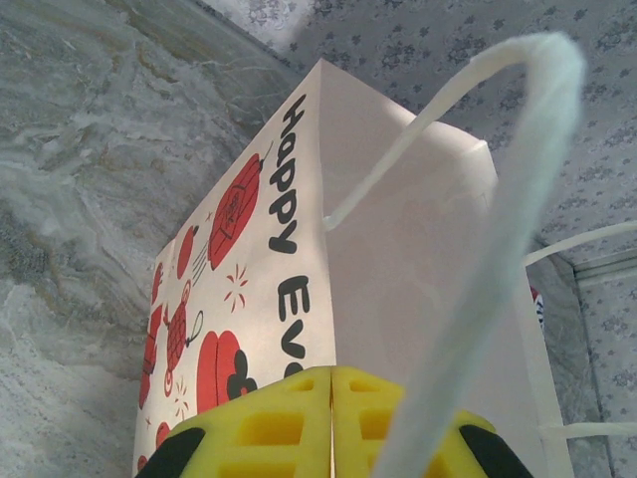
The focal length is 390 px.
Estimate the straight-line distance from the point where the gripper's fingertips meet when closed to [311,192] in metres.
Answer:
0.067

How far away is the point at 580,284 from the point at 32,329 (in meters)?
1.048

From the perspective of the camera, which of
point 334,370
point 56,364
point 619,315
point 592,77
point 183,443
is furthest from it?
point 619,315

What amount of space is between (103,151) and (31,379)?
195 mm

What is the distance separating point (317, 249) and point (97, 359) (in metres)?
0.261

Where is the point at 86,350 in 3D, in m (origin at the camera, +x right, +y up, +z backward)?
(-0.182, -0.084, -0.296)

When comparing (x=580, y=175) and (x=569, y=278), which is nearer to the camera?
(x=580, y=175)

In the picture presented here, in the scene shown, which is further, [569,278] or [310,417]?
[569,278]

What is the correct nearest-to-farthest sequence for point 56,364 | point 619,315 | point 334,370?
point 334,370
point 56,364
point 619,315

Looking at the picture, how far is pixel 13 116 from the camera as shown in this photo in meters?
0.318

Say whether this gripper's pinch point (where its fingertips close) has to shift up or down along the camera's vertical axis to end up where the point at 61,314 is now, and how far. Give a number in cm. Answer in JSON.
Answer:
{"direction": "down", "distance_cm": 2.2}

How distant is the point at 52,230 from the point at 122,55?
0.201m

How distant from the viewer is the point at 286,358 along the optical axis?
119mm

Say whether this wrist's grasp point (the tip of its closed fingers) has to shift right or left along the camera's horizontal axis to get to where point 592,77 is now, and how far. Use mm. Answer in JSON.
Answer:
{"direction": "right", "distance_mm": 356}

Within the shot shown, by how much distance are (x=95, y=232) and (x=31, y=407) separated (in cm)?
13.6

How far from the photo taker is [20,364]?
0.271 meters

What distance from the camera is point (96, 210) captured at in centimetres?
33.2

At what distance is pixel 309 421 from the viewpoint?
2.57 inches

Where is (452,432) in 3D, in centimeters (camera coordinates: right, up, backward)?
(2.0, -3.0, -6.0)

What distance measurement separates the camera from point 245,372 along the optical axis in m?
0.138

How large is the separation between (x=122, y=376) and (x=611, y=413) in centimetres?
90.5

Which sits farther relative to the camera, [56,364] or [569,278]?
[569,278]

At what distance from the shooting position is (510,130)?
0.607 meters

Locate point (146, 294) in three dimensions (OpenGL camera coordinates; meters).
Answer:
(-0.152, -0.047, -0.335)

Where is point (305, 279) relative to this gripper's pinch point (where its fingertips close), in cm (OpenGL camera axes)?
(-0.7, 2.3, -3.0)

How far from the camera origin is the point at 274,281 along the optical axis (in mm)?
139

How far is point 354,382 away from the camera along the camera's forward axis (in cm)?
8.0
